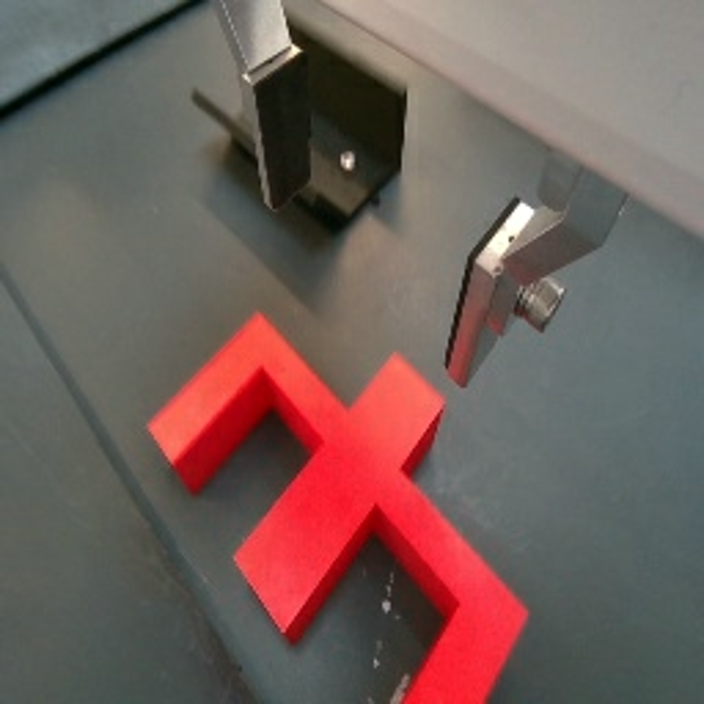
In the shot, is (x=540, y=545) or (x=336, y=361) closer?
(x=540, y=545)

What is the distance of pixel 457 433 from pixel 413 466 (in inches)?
1.24

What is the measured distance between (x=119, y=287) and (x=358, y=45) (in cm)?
26.0

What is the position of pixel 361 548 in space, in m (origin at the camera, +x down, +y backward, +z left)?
(0.069, -0.200, -0.008)

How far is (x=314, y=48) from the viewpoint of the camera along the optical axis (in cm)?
30.1

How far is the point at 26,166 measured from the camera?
0.320m

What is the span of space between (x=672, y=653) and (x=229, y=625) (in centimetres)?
18.8

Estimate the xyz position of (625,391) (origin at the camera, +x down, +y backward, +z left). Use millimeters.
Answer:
(17, -232, -153)

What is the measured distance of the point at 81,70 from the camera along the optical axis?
0.374 meters

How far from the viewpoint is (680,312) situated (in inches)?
10.00

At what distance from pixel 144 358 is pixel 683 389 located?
0.301 meters

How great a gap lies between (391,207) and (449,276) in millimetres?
58

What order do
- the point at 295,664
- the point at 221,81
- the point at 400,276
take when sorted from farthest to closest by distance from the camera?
the point at 221,81, the point at 400,276, the point at 295,664

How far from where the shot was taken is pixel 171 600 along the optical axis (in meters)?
0.178

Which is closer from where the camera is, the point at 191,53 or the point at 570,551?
the point at 570,551

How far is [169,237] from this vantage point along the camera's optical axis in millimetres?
287

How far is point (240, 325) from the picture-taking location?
0.836ft

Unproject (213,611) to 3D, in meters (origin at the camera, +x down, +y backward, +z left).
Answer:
(0.087, -0.189, 0.058)

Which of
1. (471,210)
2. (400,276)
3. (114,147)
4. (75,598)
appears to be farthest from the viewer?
(114,147)

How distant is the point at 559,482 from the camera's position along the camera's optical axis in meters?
0.211

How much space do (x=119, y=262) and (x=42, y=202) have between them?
82 millimetres

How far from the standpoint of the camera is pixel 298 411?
7.82 inches
